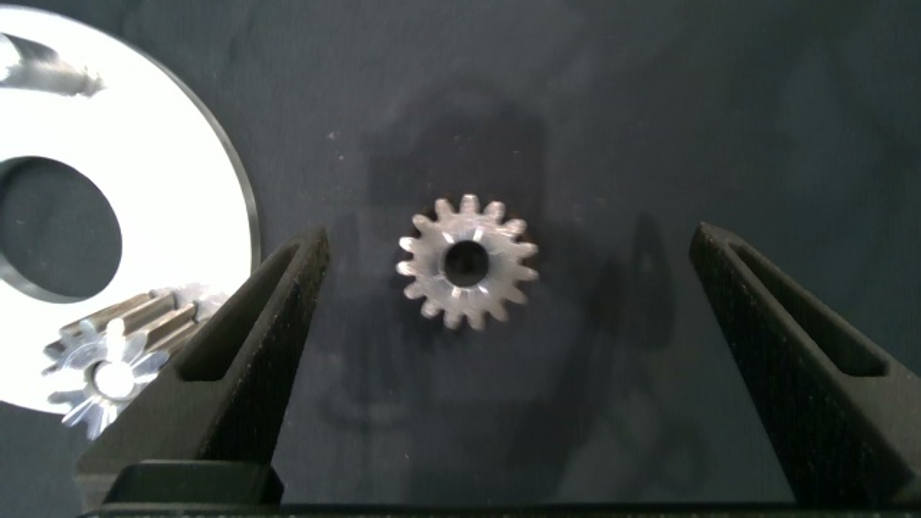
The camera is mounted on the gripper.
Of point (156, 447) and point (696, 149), point (156, 447) is higher.
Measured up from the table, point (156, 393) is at 10 centimeters.
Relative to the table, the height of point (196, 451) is 11 centimeters.
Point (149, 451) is 11 centimeters above the table.
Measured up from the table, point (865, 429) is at 10 centimeters.
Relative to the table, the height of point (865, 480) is 10 centimeters.
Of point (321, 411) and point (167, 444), point (167, 444) is higher.
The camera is 16 centimeters above the table.
